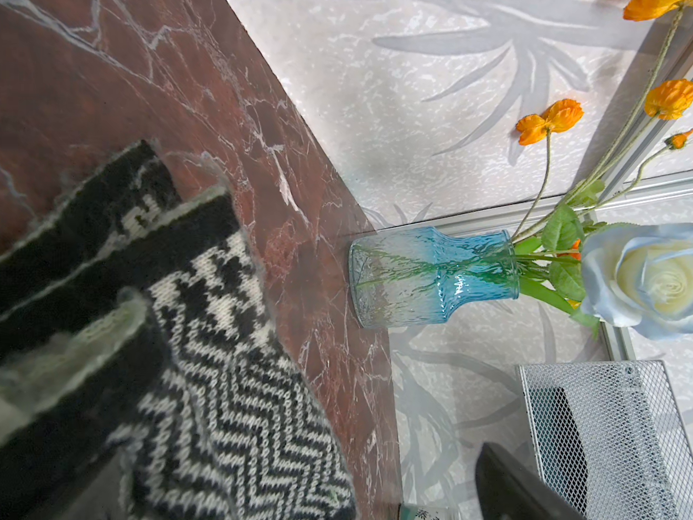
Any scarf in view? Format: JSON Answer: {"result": true}
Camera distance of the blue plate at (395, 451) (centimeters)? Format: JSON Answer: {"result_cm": null}
